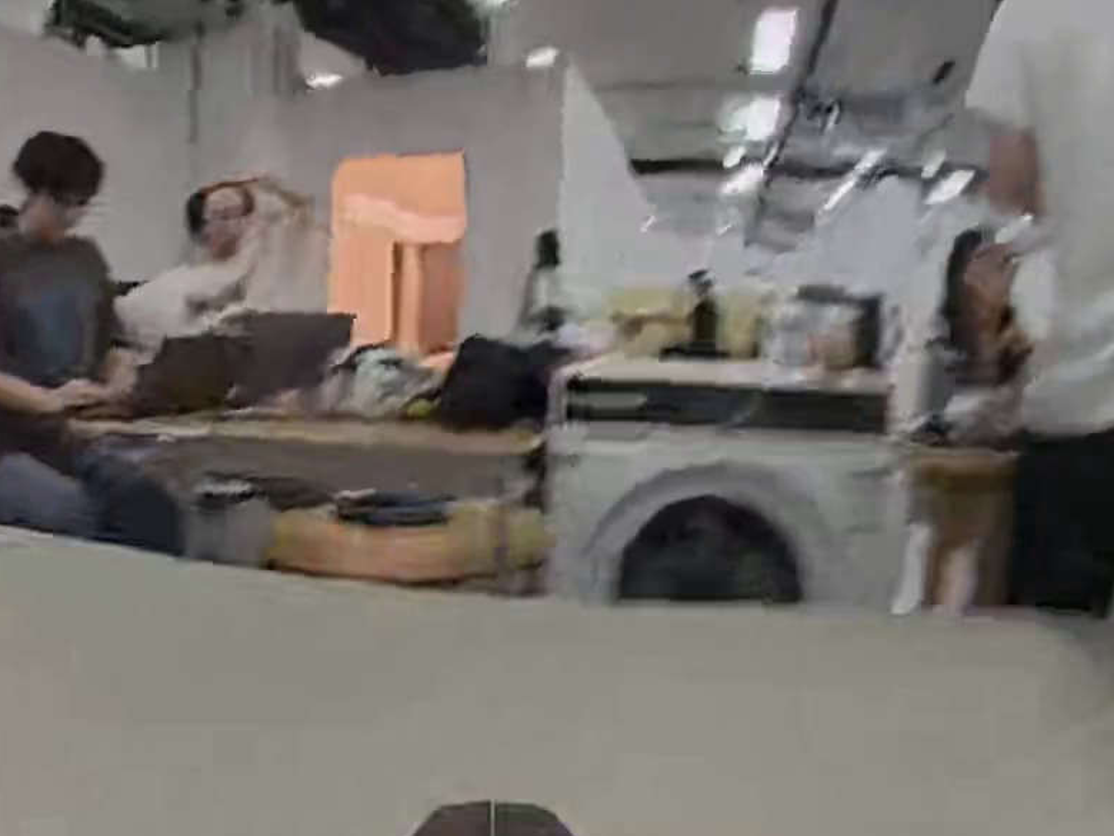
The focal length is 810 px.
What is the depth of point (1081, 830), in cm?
46.5
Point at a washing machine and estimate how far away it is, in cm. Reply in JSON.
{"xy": [691, 475], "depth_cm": 135.3}
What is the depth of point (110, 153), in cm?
543.4
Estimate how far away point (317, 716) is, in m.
0.70
